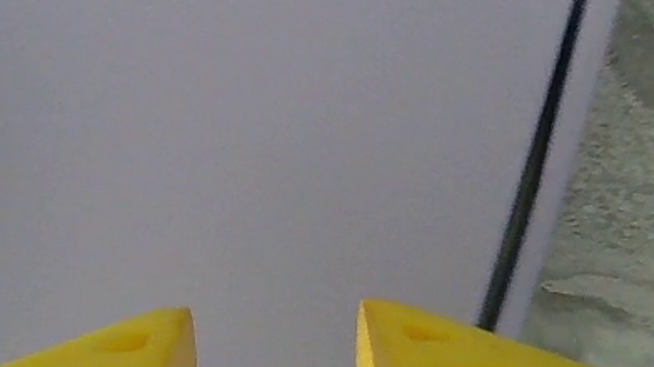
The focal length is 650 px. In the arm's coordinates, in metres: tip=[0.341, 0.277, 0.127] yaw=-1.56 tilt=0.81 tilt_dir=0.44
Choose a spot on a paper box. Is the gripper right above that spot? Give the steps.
Paper box: pixel (264, 109)
Where the gripper would land: (427, 302)
Error right in the picture ≈ -0.027 m
Error up in the picture ≈ 0.049 m
Picture right, in the arm's axes = (cos(yaw), sin(yaw)) = (cos(-1.56), sin(-1.56)) = (0.011, -1.000)
Picture up, in the arm's axes = (-sin(yaw), cos(yaw)) = (1.000, 0.011)
Move = error right × picture right + error up × picture up = -0.027 × (0.011, -1.000) + 0.049 × (1.000, 0.011) = (0.049, 0.028) m
Goal = tip + move = (0.341, 0.277) + (0.049, 0.028) = (0.390, 0.305) m
Length of the move = √(0.049² + 0.028²) = 0.056 m
Lined up (within 0.02 m)? 0.056 ≥ 0.02, so no
